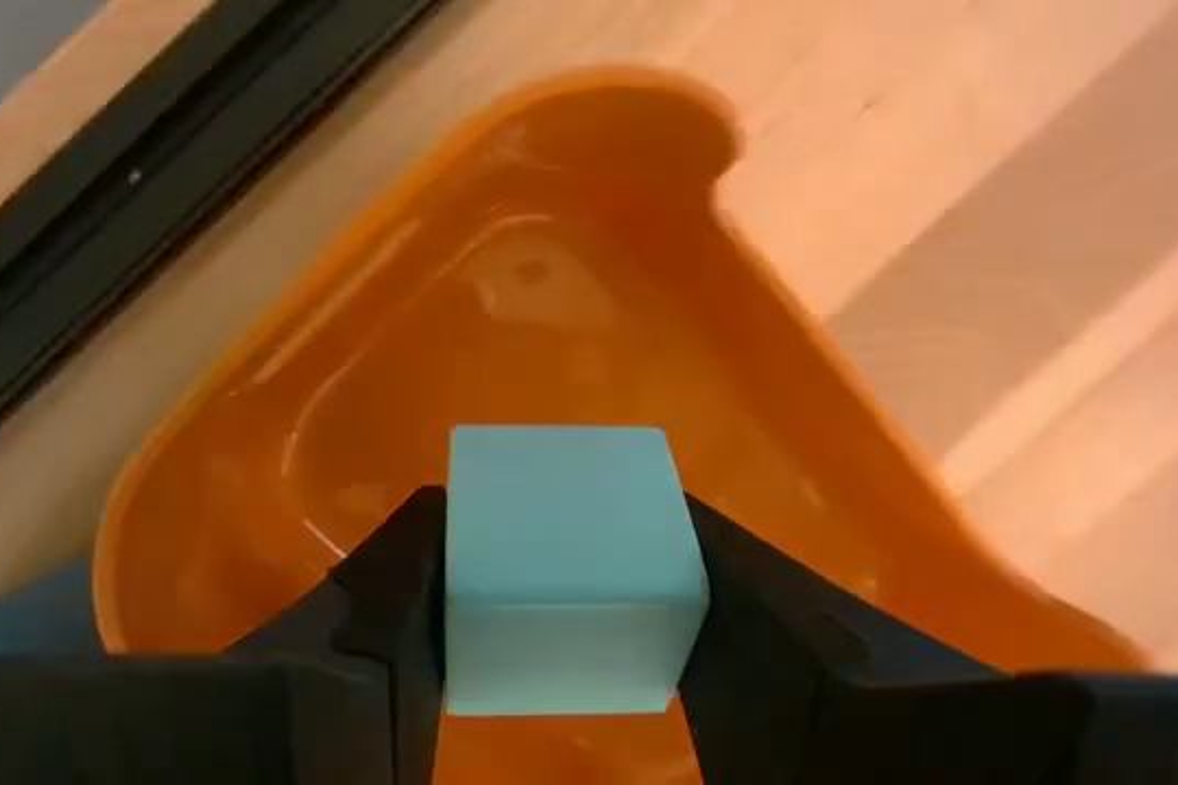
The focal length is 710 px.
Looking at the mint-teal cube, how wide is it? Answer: 2.9 centimeters
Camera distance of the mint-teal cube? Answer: 8.5 centimeters
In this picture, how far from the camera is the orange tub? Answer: 14.4 centimeters
